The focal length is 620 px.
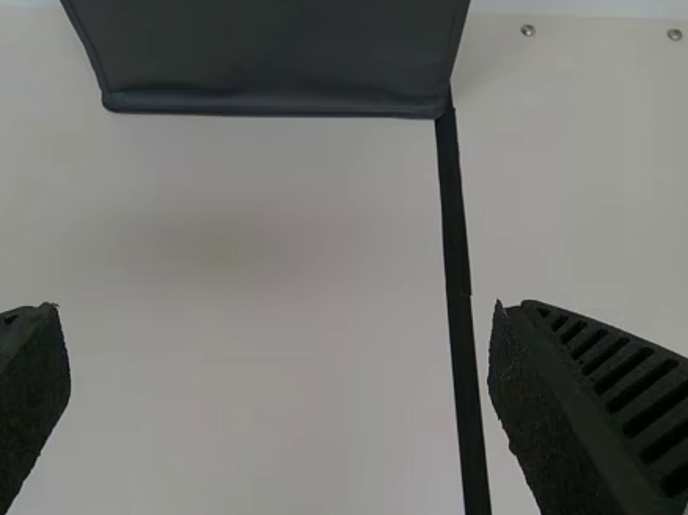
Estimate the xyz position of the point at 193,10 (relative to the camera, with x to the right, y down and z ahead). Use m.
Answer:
(-0.107, -0.176, 0.442)

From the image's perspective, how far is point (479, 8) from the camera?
0.593 metres

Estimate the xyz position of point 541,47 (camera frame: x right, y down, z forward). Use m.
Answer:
(0.182, -0.194, 0.582)

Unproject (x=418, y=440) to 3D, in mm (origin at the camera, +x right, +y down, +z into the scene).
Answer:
(51, 126, 422)

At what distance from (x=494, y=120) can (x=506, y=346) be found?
0.467 metres

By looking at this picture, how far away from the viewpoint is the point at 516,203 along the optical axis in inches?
19.98

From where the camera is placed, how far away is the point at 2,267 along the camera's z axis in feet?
1.530

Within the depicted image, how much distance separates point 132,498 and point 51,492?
55 millimetres

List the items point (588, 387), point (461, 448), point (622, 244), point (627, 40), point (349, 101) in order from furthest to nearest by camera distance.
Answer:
point (627, 40) > point (349, 101) > point (622, 244) > point (461, 448) > point (588, 387)

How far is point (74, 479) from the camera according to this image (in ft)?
1.316

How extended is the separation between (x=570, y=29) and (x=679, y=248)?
23.6 centimetres

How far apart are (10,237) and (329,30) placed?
29.6 centimetres

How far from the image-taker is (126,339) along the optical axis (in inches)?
17.53

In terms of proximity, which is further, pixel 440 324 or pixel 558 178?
pixel 558 178

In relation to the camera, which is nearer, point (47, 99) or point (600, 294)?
point (600, 294)

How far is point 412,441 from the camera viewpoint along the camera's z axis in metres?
0.421

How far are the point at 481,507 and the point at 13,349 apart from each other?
14.75 inches

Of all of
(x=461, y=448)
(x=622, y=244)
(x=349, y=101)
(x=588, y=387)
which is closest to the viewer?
(x=588, y=387)

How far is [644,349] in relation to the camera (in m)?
0.092

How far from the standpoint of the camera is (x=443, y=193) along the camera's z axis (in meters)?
0.509

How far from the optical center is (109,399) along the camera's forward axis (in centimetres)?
42.6

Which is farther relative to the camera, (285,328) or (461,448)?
(285,328)

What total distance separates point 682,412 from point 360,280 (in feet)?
1.298
